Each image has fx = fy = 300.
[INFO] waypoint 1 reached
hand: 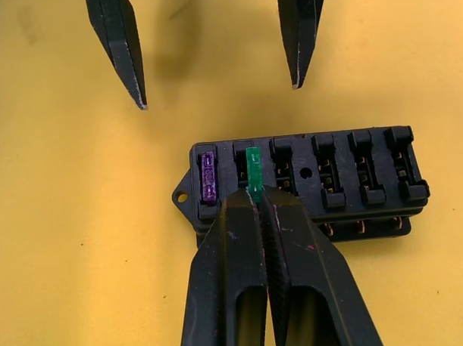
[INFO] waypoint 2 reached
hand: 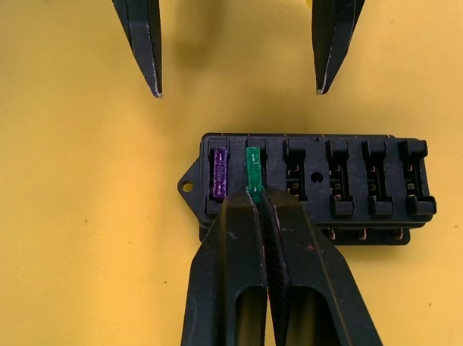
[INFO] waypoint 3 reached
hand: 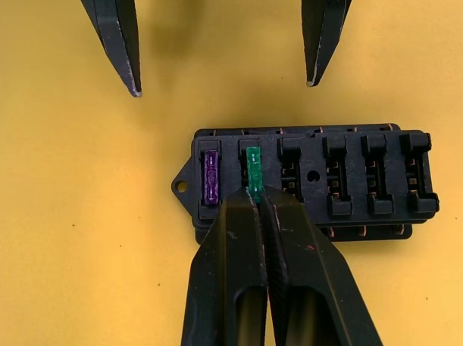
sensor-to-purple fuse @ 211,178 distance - 0.108m
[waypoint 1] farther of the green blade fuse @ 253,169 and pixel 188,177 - pixel 188,177
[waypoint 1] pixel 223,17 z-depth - 0.178m
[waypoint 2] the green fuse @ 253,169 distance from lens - 0.109m
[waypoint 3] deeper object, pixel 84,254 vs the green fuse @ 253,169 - pixel 84,254
